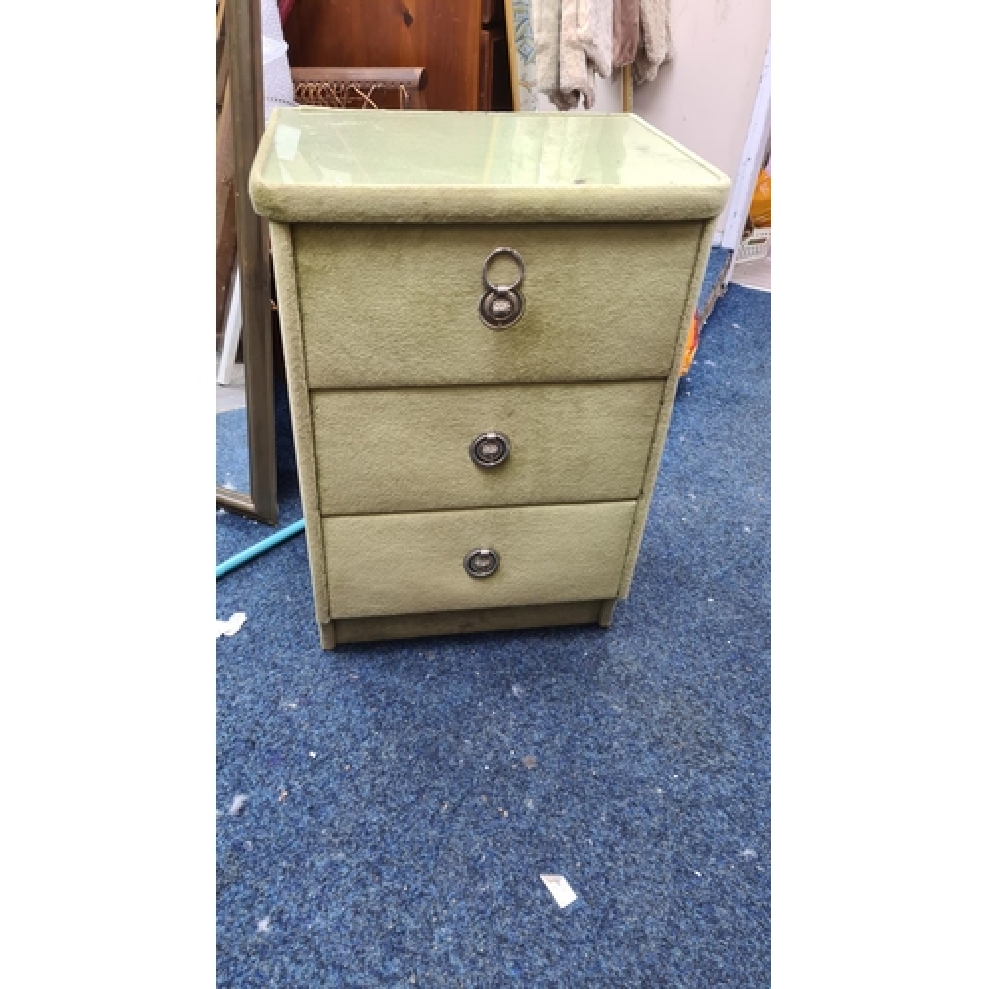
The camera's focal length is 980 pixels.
Along the viewing direction, how far away is the middle drawer at pixel <449, 424>? In m, please.
Approximately 1.056 metres.
I need the width of the green upholstered cabinet at pixel <477, 353>. In m, please.
Approximately 0.417 metres.
Estimate the physical length of the middle drawer at pixel <449, 424> from the picture. In m, please.
Approximately 0.369 metres.
How big is the top drawer at pixel <444, 287> along its longest side? In m, please.
Approximately 0.413 metres.
